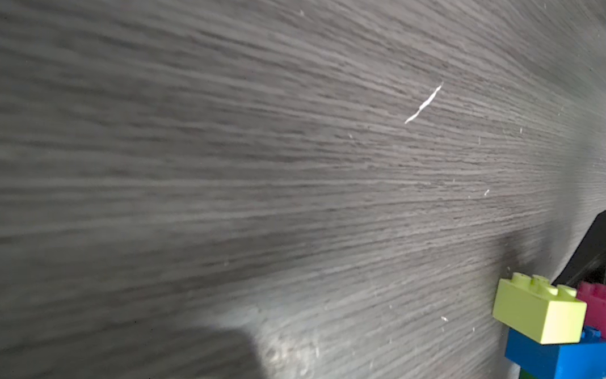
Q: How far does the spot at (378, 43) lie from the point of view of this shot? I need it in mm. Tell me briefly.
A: In this image, the depth of the spot at (378, 43) is roughly 111 mm.
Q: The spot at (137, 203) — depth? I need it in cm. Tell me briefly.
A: The camera sees the spot at (137, 203) at a depth of 8.3 cm.
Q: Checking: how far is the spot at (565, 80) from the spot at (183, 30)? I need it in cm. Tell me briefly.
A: Measured in 3D, the distance from the spot at (565, 80) to the spot at (183, 30) is 21.9 cm.
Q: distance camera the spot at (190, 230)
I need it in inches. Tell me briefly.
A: Seen from the camera, the spot at (190, 230) lies at a depth of 3.5 in.
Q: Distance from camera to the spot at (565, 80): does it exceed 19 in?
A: No.
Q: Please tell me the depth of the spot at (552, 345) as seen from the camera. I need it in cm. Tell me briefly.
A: The spot at (552, 345) appears at a camera distance of 15.9 cm.
